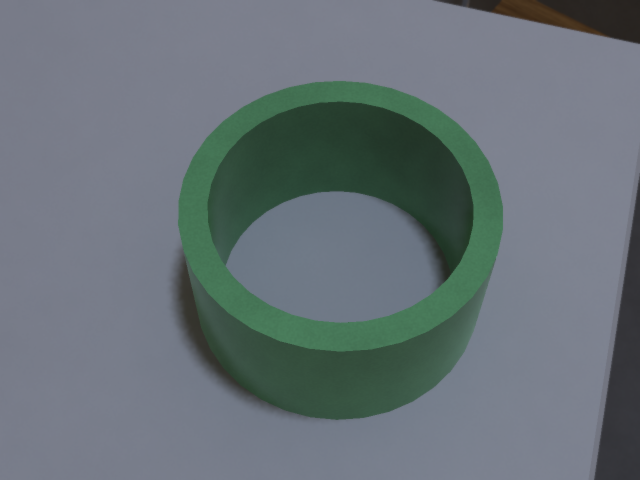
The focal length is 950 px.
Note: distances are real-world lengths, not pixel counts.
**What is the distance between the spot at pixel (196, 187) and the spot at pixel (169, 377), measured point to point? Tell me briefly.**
About 6.2 centimeters.

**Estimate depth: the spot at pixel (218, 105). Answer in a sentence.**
I'd say 35.3 centimeters.

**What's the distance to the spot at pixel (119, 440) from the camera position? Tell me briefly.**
28.4 centimeters.

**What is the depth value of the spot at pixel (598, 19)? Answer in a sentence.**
It's roughly 162.1 centimeters from the lens.

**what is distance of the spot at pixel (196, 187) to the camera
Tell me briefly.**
Roughly 27.4 centimeters.

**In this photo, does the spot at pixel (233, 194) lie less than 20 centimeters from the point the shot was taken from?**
No

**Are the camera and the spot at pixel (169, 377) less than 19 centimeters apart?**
No

